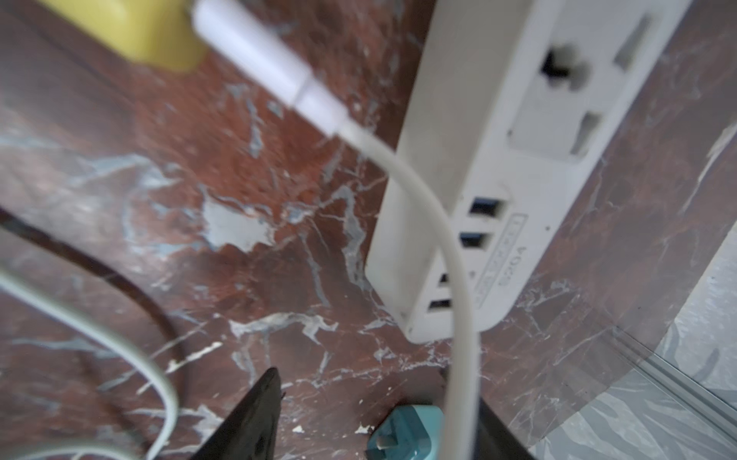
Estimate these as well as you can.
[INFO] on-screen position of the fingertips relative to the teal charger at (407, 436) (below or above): above
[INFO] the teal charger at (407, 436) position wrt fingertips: right by 1.1 in, down by 3.4 in and forward by 1.0 in
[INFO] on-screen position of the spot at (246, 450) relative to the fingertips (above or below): below
